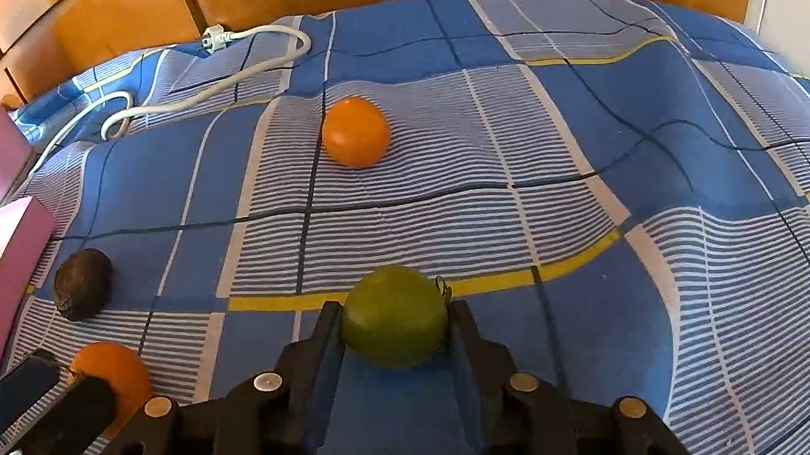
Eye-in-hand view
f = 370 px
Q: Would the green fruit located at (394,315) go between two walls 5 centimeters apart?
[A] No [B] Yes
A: [B] Yes
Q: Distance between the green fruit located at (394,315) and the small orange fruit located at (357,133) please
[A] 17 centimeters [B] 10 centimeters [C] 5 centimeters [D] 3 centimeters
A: [B] 10 centimeters
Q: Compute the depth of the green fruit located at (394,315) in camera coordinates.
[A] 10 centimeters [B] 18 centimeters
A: [A] 10 centimeters
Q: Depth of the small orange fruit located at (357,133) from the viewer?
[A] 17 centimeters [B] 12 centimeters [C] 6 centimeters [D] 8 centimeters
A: [A] 17 centimeters
